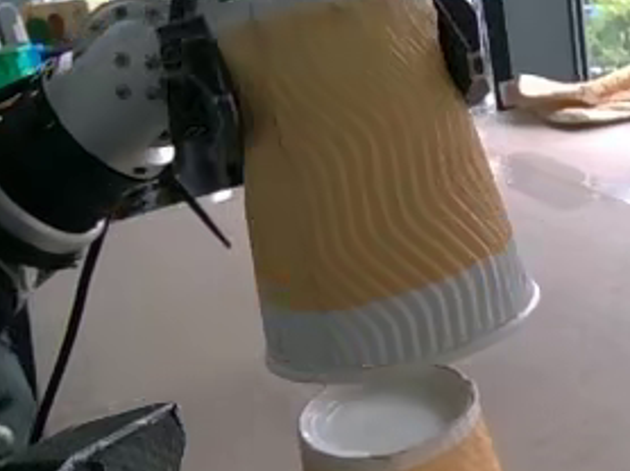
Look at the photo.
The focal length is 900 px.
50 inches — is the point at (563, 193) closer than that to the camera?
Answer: Yes
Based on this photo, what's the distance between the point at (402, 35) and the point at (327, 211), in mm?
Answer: Roughly 46 millimetres in a straight line.
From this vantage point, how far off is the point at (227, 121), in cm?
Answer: Roughly 23.2 centimetres.
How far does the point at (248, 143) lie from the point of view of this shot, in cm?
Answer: Maybe 22.9 centimetres.
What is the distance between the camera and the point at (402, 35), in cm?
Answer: Approximately 21.7 centimetres.
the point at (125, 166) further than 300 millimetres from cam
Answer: Yes
